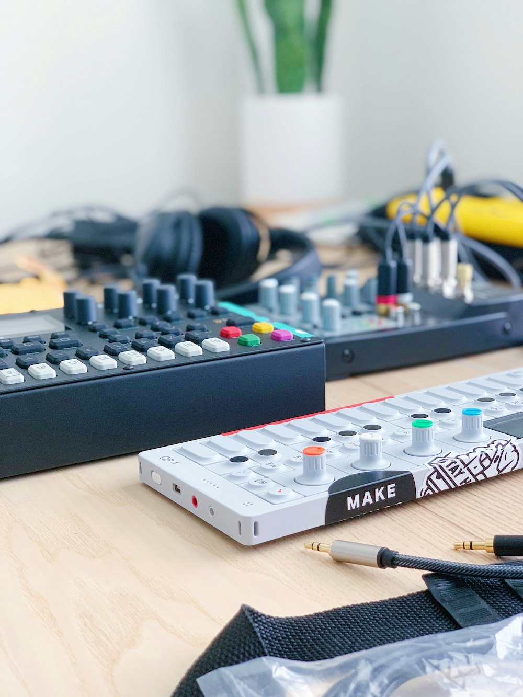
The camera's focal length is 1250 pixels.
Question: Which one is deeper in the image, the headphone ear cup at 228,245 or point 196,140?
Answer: Point 196,140.

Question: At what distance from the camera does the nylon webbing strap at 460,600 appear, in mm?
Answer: Around 689 millimetres.

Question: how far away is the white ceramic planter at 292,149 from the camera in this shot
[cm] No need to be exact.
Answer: Around 178 centimetres.

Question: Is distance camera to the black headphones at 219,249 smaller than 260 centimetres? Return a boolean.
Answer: True

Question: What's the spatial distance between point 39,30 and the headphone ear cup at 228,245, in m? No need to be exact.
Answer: Around 0.68 metres.

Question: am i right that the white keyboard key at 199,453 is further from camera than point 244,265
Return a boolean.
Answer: False

